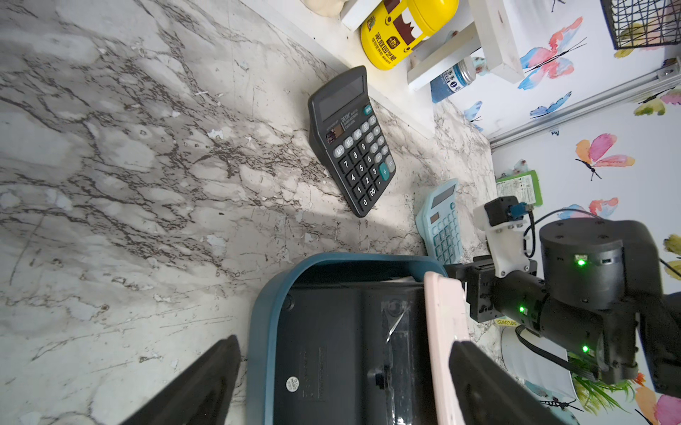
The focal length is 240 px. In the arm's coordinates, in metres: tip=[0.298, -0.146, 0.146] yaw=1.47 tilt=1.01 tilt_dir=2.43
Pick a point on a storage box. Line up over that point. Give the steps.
Storage box: at (258, 332)
Spot straight below the gripper: (266, 332)
Offset right in the image ≈ 0.007 m (as if seen from straight overhead; perspective puts the point's pixel left of the landing spot)
Offset up in the image ≈ -0.002 m
Image right, in the arm's axes = (cos(yaw), sin(yaw)) = (cos(1.47), sin(1.47)) = (0.101, 0.995)
Image up, in the arm's axes = (-sin(yaw), cos(yaw)) = (-0.995, 0.101)
Move = offset right × image right + offset up × image up = 0.007 × (0.101, 0.995) + (-0.002) × (-0.995, 0.101) = (0.003, 0.007) m
Target = tip + move = (0.298, -0.146) + (0.003, 0.007) = (0.301, -0.139) m
Distance to move = √(0.003² + 0.007²) = 0.008 m
Lined up already (within 0.02 m)? 0.008 < 0.02, so yes
